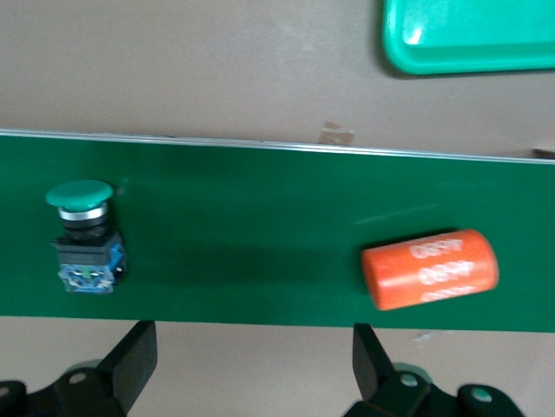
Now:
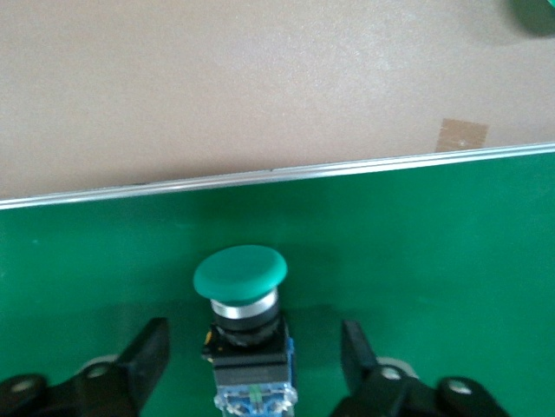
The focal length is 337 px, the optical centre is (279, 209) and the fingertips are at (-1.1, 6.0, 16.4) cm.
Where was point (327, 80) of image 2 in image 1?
[247, 80]
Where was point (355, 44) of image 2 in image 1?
[270, 59]
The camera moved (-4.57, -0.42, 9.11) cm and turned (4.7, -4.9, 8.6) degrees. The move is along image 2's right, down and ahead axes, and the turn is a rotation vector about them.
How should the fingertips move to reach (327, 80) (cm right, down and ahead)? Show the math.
Same point in image 1: (247, 80)
Lens distortion: small
With the camera's turn undone = (247, 80) rotated by (-4.7, 4.9, -8.6) degrees = (260, 115)
Shift in x = 260 - 327 = -67 px
Pixels from centre = 260 - 279 = -19 px
Depth = (focal length · move right - pixels from centre · move ahead) / shift = (337 · (-4.57) - (-19) · 9.11) / (-67) = (-1540.09 - (-173.09)) / (-67) = -1367 / (-67) = 20.4 cm
Right of the camera = (x - centre x) · depth / focal length = (327 - 279) · 20.4 / 337 = 2.9 cm
Down from the camera = (y - centre y) · depth / focal length = (80 - 209) · 20.4 / 337 = -7.8 cm
Offset = (right, down, depth) - fingertips = (2.9, -7.8, 20.4) - (-1.1, 6.0, 16.4) = (4.0, -13.8, 4.0) cm
Would the fingertips close on that exact spot? no
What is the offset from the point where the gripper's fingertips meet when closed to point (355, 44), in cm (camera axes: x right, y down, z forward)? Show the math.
Same point in image 1: (270, 59)
Lens distortion: small
With the camera's turn undone = (270, 59) rotated by (-4.7, 4.9, -8.6) degrees = (279, 92)
Shift in x = 279 - 355 = -76 px
Pixels from centre = 279 - 279 = 0 px
Depth = (focal length · move right - pixels from centre · move ahead) / shift = (337 · (-4.57) - 0 · 9.11) / (-76) = (-1540.09 - 0) / (-76) = -1540.09 / (-76) = 20.3 cm
Right of the camera = (x - centre x) · depth / focal length = (355 - 279) · 20.3 / 337 = 4.6 cm
Down from the camera = (y - centre y) · depth / focal length = (44 - 209) · 20.3 / 337 = -9.9 cm
Offset = (right, down, depth) - fingertips = (4.6, -9.9, 20.3) - (-1.1, 6.0, 16.4) = (5.7, -15.9, 3.9) cm
Would the fingertips close on that exact spot? no
